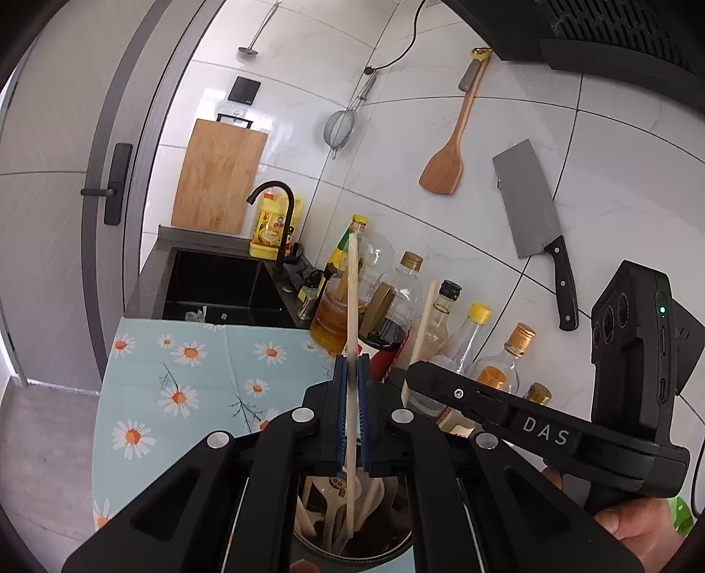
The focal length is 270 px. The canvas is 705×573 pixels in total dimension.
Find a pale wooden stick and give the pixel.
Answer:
[351, 282]

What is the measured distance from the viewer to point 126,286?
0.75 m

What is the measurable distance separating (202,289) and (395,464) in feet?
3.01

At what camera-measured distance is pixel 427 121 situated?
0.51m

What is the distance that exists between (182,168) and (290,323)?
1.972 ft

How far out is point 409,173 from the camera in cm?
55.5

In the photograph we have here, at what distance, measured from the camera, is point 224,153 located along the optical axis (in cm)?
70.8

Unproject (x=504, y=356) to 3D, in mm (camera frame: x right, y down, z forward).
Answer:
(197, 81, 312)

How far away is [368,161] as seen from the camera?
2.253 ft

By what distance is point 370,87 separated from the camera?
71.2 cm

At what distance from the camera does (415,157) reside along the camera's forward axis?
53.9cm

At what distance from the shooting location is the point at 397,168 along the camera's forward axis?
588 mm

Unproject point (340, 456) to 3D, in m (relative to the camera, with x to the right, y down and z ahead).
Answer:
(-0.004, 0.047, 0.069)

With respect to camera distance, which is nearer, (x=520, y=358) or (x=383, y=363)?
(x=520, y=358)

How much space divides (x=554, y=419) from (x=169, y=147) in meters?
0.99

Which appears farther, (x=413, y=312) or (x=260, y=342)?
(x=260, y=342)

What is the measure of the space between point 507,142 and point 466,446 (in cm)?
47.8

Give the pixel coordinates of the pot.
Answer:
[353, 551]

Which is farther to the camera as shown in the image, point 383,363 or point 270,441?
point 383,363
